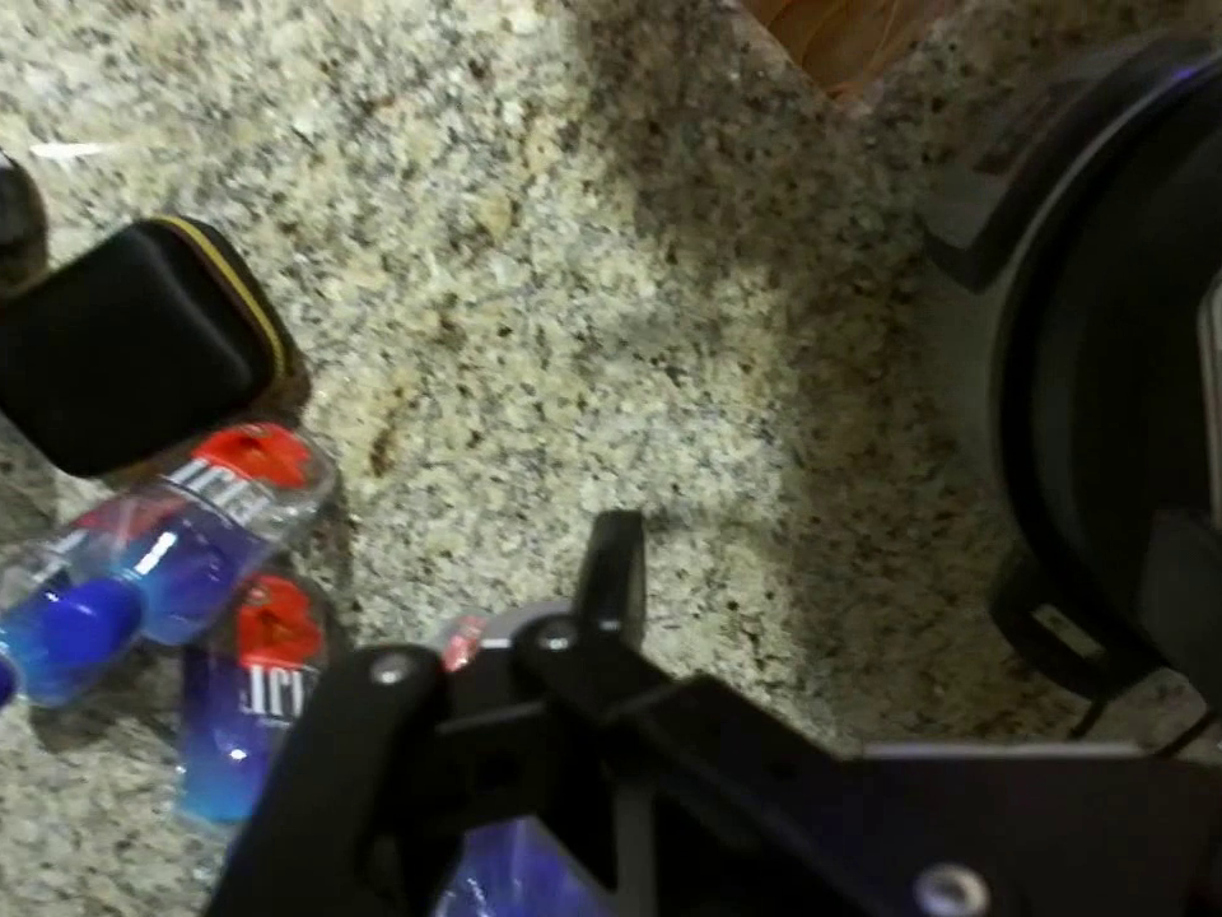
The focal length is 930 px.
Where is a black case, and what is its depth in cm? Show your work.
Pixel: (140, 348)
Edges: (19, 430), (255, 279)
Size in pixels = √((255 - 19)² + (430 - 279)²) = 280 px
Actual size ≈ 14.0 cm
Depth = focal length × actual size / size in pixels = 930 × 14.0 / 280 = 46.5 cm
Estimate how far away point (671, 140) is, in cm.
47.0
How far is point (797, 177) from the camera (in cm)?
47.6
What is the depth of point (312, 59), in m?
0.457
